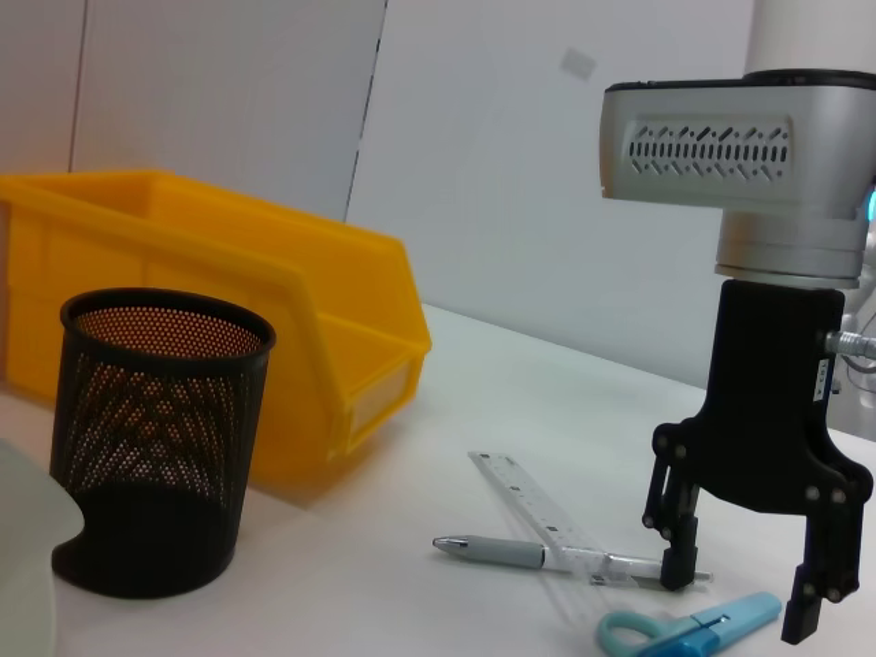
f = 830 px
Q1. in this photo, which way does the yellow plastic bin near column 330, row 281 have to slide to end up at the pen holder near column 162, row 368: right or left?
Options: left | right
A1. left

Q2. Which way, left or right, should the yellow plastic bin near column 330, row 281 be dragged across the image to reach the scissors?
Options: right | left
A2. right

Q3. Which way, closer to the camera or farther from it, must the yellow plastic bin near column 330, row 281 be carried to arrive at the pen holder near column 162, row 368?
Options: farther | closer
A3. closer

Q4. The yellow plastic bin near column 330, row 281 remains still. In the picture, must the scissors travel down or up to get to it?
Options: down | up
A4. up

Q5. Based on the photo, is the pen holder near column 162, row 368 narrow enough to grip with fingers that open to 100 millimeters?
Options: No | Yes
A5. Yes

